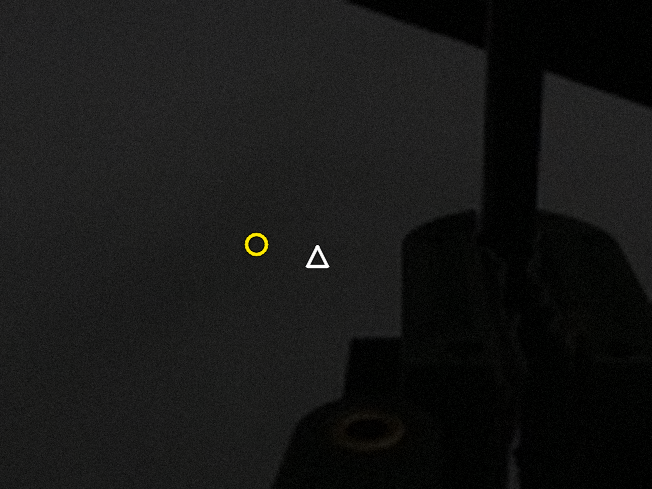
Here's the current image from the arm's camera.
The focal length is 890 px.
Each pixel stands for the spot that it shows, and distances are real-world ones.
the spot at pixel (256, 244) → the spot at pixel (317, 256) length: 2.1 cm.
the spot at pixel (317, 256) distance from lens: 30.5 cm.
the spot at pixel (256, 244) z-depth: 30.5 cm.
